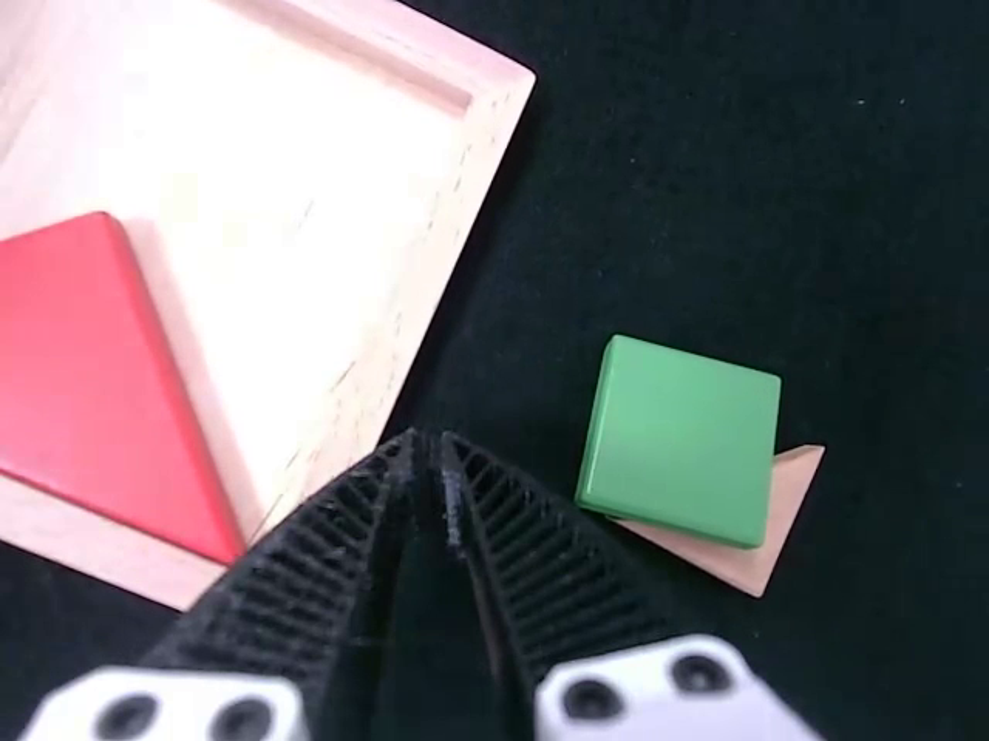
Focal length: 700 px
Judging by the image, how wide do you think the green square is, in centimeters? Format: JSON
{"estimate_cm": 3.6}
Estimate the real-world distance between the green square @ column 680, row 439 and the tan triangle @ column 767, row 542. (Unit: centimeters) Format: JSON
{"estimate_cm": 3.0}
